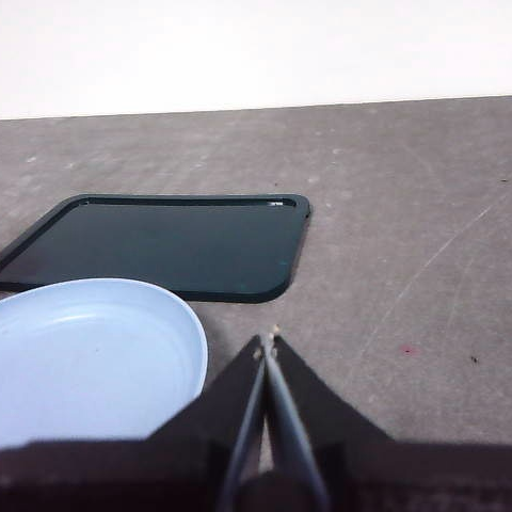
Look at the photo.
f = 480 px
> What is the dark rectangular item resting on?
The grey surface
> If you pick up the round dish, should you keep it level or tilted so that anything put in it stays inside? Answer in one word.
Level
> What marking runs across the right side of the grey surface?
A long, pale scratch line
> In this image, how far are the gripper's fingertips from the light blue plate @ (46, 363), in cm? Round it. Leave out the unit.
25
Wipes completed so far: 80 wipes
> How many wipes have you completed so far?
80 wipes
